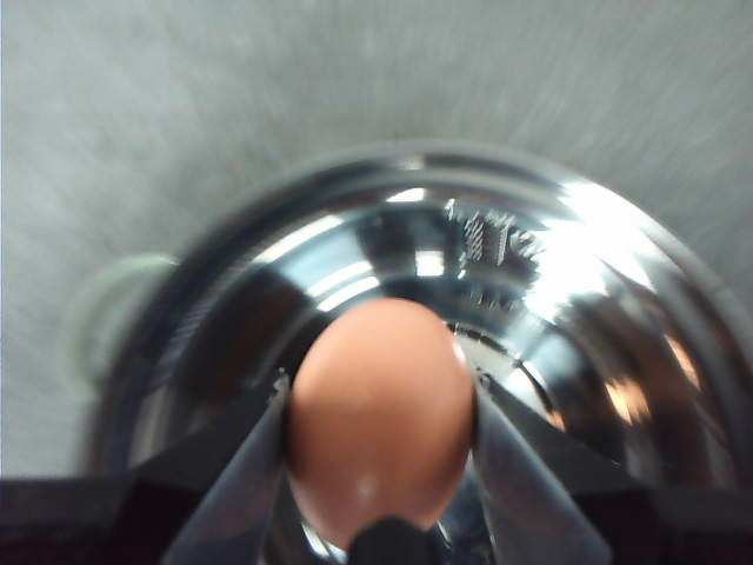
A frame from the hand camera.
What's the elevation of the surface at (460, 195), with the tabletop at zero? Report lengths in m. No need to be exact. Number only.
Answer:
0.14
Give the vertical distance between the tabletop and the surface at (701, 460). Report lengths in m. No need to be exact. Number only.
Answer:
0.11
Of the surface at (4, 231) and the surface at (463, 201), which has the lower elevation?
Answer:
surface at (4, 231)
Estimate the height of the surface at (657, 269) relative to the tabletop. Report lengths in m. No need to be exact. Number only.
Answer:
0.14
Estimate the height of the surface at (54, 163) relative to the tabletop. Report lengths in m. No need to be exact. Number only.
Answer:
0.00
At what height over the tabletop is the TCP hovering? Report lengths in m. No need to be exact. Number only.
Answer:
0.18
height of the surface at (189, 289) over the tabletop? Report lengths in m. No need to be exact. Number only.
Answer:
0.13
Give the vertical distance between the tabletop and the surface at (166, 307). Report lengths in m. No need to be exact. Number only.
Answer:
0.13
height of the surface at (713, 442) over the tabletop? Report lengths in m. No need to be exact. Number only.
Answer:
0.12
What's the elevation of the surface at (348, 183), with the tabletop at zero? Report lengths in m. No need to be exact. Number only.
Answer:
0.14
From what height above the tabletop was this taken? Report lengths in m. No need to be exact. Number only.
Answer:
0.31
